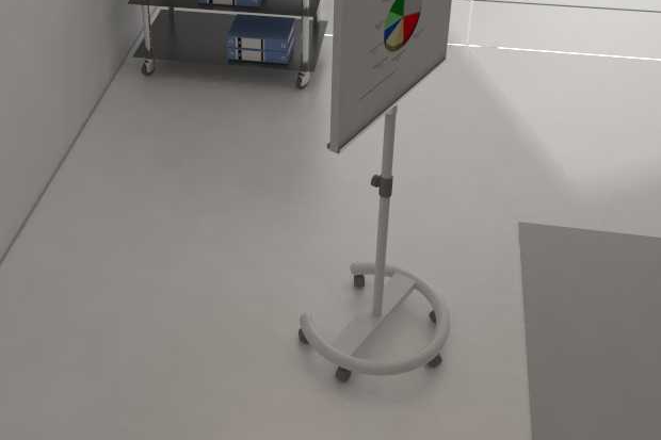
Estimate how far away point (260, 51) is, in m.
5.03
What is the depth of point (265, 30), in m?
5.00
